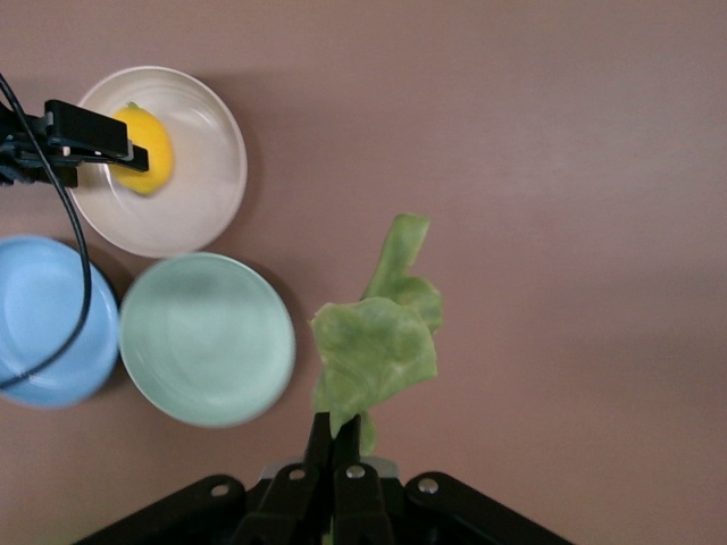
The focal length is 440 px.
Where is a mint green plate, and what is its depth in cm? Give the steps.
Location: (206, 340)
Edges: (119, 340), (294, 340)
Size in pixels = 294 - 119 = 175 px
Actual size ~ 19.6 cm
Depth = focal length * actual size / size in pixels = 440 * 19.6 / 175 = 49.3 cm
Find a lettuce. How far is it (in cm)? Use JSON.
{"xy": [374, 341], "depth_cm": 14.1}
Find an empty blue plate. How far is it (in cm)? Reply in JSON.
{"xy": [41, 318], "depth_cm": 51.2}
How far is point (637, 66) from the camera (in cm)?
43.9
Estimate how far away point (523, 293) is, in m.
0.481
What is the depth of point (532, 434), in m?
0.505
